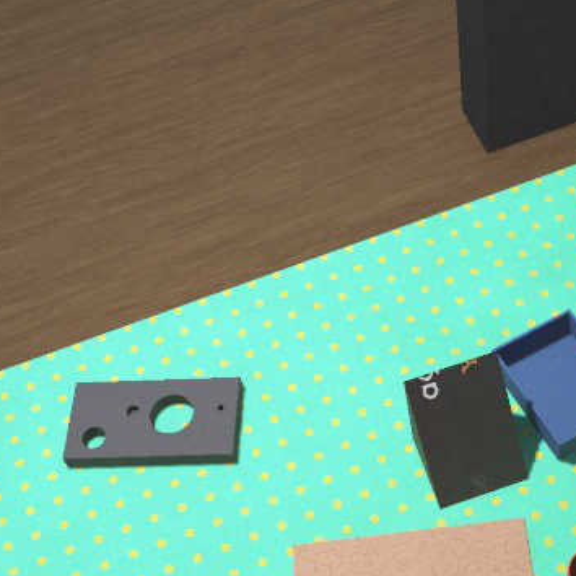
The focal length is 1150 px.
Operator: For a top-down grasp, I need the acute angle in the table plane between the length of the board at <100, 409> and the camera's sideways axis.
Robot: 4°
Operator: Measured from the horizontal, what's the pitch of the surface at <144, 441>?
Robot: 0°
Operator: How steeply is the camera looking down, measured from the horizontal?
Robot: 54°
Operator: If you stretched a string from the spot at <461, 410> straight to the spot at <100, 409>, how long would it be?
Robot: 27.5 cm
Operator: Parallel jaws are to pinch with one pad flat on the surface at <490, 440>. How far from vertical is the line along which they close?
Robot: 54°
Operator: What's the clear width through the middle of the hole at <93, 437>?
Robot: 1.7 cm
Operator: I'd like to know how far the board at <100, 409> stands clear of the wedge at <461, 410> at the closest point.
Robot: 12.9 cm
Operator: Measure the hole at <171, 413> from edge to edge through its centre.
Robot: 3.2 cm
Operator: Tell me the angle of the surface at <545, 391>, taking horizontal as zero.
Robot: 0°
